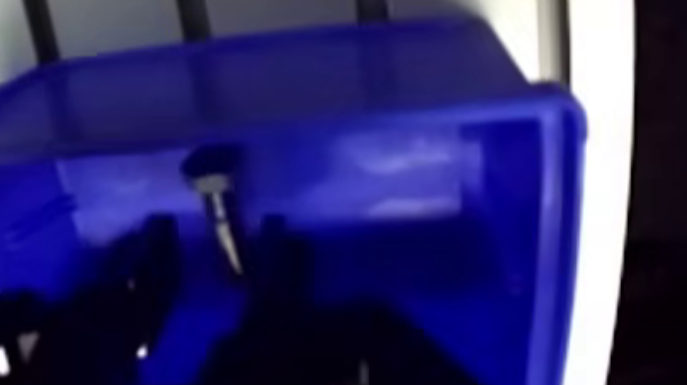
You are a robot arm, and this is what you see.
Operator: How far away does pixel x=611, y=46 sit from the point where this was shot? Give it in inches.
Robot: 6.8 in
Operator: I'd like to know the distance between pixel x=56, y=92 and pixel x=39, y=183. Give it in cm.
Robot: 5.3 cm
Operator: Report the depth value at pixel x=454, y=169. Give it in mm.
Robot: 191 mm
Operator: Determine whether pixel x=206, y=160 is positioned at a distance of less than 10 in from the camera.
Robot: yes
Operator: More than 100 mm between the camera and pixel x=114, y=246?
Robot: yes
